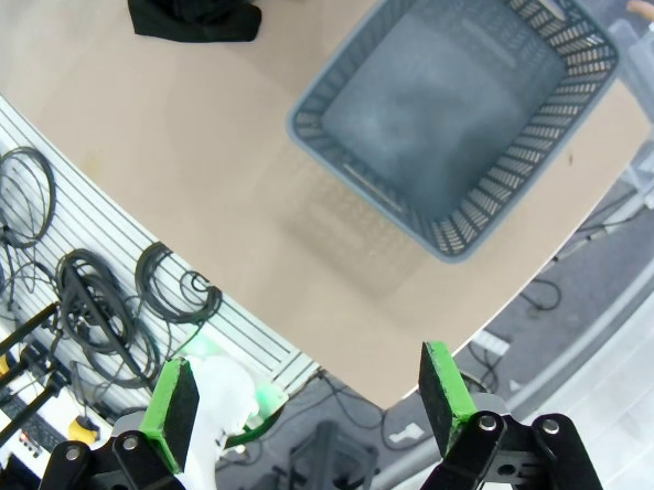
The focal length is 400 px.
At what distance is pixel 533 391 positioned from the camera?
5.005 ft

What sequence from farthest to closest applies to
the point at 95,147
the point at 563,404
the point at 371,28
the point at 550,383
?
the point at 550,383
the point at 563,404
the point at 95,147
the point at 371,28

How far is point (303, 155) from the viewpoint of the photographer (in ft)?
1.63

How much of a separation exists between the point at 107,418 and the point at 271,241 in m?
0.75

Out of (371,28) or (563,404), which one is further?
(563,404)

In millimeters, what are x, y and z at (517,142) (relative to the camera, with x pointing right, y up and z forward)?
(228, 123, 434)

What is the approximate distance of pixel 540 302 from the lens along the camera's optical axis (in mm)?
1438

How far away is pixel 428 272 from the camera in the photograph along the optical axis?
51.9 centimetres

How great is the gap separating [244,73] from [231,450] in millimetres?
1983

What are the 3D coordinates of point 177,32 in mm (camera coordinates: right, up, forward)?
(-198, 282, 455)

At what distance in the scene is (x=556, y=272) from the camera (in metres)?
1.40

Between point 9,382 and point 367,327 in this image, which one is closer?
point 367,327

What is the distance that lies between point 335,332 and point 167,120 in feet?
1.25

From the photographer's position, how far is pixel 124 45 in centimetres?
47.9

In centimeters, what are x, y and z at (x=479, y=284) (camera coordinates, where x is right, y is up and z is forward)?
(20.5, -5.2, 51.4)

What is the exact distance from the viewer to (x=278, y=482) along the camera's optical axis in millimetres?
1795

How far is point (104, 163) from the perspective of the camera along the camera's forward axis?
0.53 meters

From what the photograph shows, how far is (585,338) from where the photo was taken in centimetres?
143.5

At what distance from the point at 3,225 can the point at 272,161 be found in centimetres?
77.2

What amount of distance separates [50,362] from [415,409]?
1.47m

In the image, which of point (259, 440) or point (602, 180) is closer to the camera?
point (602, 180)

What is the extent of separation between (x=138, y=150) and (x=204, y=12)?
8.71 inches

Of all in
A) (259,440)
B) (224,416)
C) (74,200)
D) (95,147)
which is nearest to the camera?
(95,147)
